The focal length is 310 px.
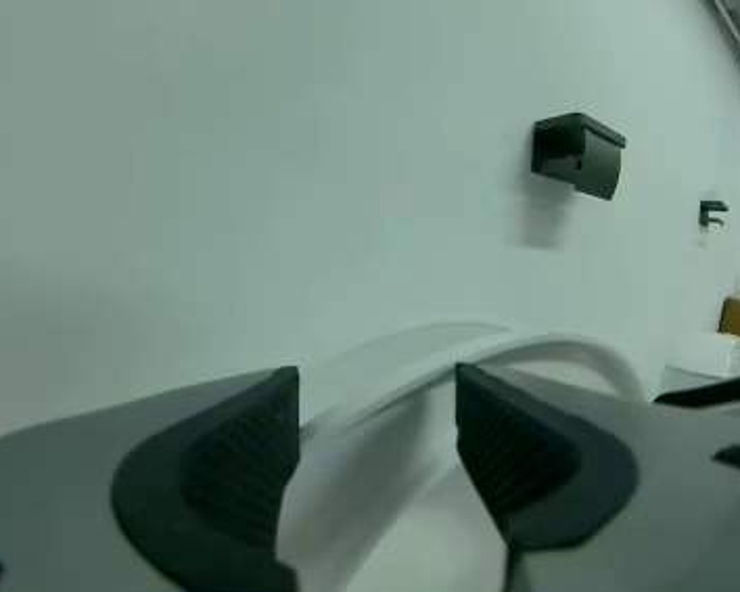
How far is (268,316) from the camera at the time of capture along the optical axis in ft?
1.387

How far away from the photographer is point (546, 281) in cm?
59.3

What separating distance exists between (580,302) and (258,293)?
67.3 centimetres

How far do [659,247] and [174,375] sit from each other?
1.252 metres

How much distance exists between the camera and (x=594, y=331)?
70.7 centimetres

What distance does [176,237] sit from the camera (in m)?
0.356

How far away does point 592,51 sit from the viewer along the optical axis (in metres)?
0.503

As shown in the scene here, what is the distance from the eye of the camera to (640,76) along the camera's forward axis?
1.941ft

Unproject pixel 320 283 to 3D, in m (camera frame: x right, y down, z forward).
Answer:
(-0.068, -0.016, 0.435)

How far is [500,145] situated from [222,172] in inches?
17.58

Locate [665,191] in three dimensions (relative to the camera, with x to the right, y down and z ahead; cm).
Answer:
(94.9, -27.5, 73.8)

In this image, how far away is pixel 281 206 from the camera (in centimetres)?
38.8

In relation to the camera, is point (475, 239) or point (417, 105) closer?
point (417, 105)

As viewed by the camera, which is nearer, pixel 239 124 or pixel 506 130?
pixel 239 124

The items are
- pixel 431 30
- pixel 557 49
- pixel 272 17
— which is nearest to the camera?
pixel 272 17

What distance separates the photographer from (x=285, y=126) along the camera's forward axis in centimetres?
35.9

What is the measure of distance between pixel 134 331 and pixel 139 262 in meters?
0.093
